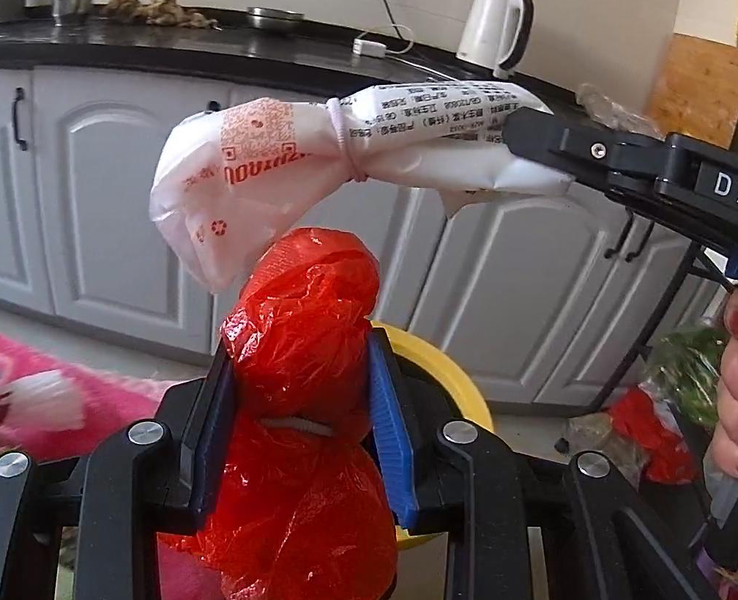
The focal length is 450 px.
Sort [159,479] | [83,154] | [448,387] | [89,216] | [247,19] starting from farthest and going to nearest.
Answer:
[247,19] → [89,216] → [83,154] → [448,387] → [159,479]

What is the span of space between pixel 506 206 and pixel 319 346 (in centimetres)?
72.1

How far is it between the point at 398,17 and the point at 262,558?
123.3cm

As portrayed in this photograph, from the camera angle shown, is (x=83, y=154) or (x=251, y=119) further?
(x=83, y=154)

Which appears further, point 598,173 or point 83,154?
point 83,154

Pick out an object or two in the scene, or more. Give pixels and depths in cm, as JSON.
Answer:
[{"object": "tied red plastic bag", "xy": [304, 435], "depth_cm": 11.8}]

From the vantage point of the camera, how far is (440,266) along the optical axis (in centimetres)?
83.3

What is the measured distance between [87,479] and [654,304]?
1.127 m

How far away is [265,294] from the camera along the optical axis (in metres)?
0.123

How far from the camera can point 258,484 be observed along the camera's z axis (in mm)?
111

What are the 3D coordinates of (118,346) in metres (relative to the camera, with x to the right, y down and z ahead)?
(-0.613, 0.132, 0.997)

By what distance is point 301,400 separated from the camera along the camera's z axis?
0.113 metres

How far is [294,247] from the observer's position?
0.437ft

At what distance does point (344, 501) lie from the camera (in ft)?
0.374

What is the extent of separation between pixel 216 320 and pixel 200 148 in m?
0.804

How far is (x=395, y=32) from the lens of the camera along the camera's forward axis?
3.432 feet

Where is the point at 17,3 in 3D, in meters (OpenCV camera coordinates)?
(-1.003, -0.850, 0.796)

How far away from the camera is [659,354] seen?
82.0 centimetres
